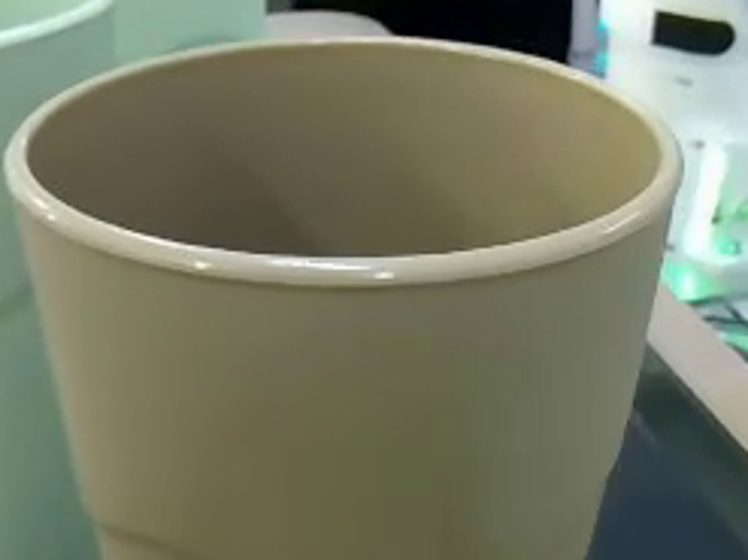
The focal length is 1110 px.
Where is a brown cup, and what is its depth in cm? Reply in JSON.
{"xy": [343, 482], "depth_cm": 11.6}
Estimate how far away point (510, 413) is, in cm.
11.4
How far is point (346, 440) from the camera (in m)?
0.112
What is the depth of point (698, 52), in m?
0.674
